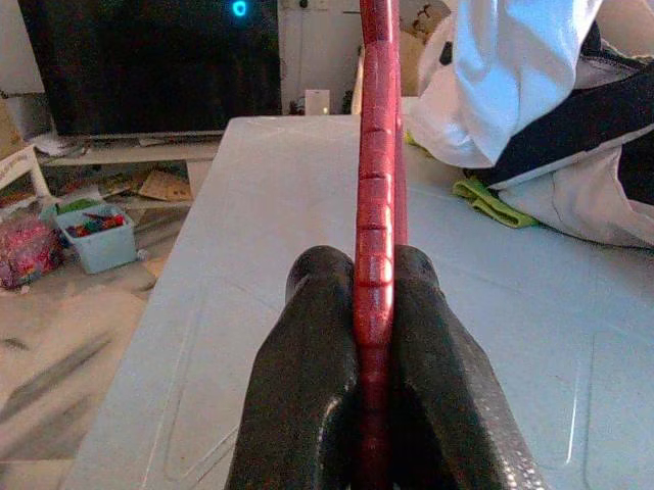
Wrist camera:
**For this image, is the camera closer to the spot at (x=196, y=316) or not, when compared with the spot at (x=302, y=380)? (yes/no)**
no

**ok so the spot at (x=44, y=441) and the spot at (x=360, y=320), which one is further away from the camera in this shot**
the spot at (x=44, y=441)

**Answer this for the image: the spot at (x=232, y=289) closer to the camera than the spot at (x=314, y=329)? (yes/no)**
no

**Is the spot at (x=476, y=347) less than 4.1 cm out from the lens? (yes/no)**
no

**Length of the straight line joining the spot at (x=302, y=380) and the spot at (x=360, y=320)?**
1.4 cm

